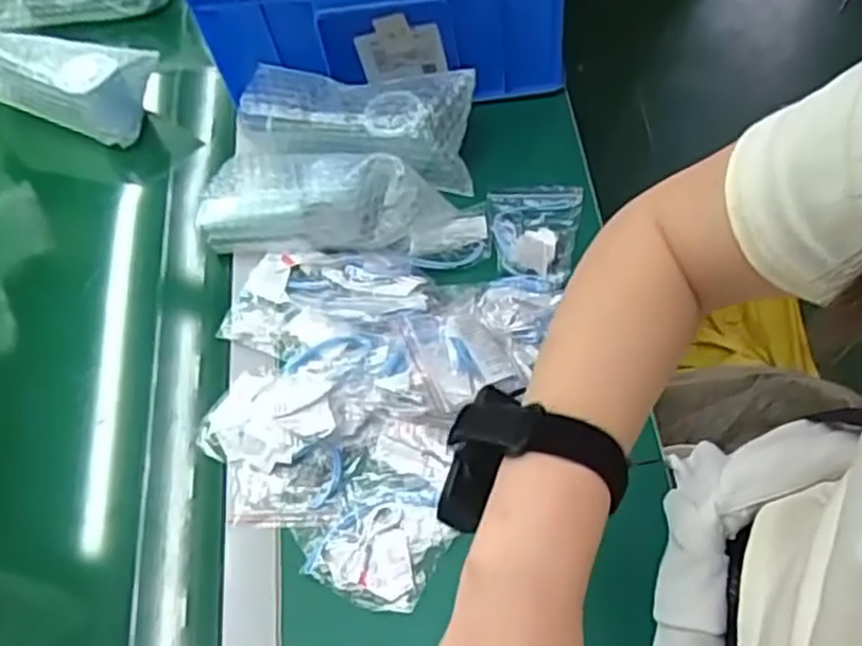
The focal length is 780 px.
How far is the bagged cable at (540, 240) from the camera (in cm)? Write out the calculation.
Edge pixels: (555, 185), (555, 283)
Real size: about 8.8 cm
Apparent size = 283 - 185 = 98 px
Distance from the camera = focal length * real size / apparent size = 780 * 8.8 / 98 = 70.0 cm
